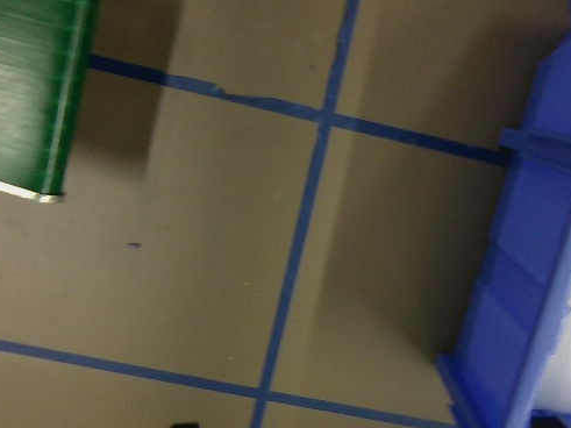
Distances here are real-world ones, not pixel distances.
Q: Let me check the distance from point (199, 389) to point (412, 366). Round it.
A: 18 cm
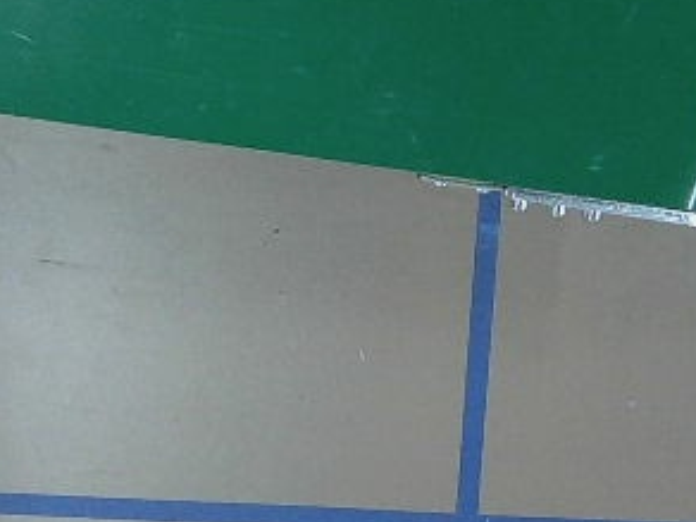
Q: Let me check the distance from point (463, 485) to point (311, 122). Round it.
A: 19 cm
